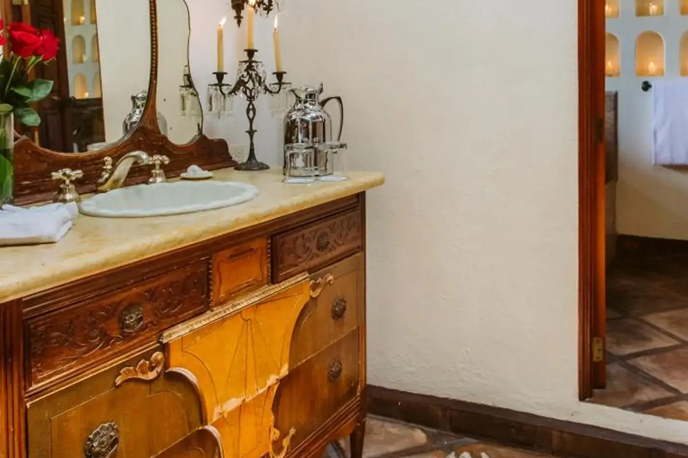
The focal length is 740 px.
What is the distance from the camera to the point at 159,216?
165cm

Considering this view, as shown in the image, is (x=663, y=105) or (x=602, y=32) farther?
(x=663, y=105)

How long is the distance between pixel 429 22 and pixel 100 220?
1.37 metres

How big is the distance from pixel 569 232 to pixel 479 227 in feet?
1.01

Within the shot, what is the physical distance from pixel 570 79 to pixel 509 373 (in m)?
1.03

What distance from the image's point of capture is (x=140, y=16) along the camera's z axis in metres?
2.16

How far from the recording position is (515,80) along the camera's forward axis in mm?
2386

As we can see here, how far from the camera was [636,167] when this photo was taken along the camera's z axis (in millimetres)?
4453

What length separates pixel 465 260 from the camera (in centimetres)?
259

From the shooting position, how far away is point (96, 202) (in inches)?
74.6

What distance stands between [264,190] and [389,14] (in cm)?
92

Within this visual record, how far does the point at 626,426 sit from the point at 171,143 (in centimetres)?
171

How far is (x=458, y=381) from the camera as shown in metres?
2.67

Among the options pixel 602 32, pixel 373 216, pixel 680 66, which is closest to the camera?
pixel 602 32

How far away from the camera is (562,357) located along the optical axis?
97.4 inches

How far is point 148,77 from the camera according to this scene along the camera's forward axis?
87.3 inches

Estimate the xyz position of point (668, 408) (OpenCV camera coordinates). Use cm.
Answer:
(108, 59, 245)

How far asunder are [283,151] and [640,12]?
2.77 metres

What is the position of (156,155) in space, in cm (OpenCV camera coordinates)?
(-56, -22, 222)

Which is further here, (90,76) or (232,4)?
(232,4)

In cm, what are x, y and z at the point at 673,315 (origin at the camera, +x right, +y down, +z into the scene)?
(159, 41, 350)

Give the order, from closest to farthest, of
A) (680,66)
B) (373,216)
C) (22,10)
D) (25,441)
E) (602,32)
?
(25,441)
(22,10)
(602,32)
(373,216)
(680,66)

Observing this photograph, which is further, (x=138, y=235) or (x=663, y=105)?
(x=663, y=105)
